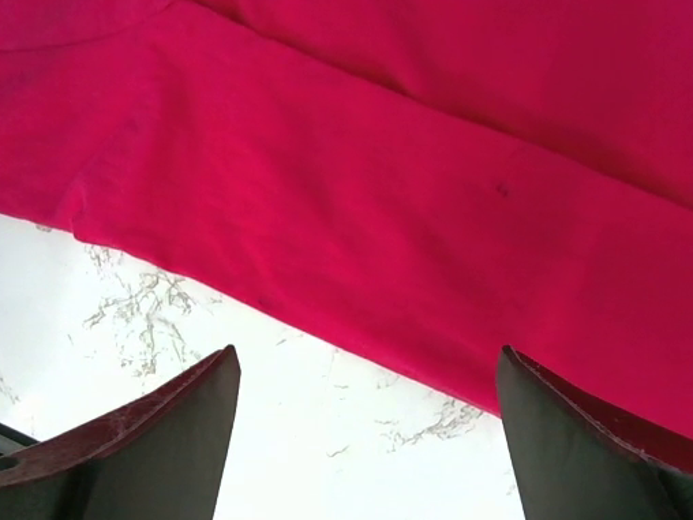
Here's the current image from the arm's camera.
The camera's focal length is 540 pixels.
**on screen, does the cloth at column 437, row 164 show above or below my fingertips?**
above

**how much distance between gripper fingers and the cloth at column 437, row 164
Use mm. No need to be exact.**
92 millimeters

